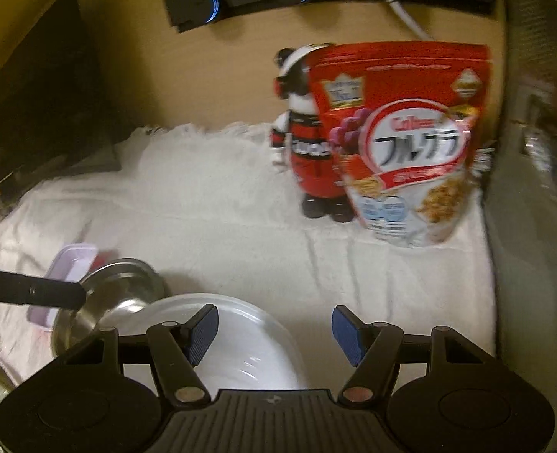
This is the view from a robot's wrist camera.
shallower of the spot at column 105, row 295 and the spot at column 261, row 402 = spot at column 261, row 402
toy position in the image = column 308, row 148
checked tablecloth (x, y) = no checked tablecloth in view
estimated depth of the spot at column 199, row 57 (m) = 0.44
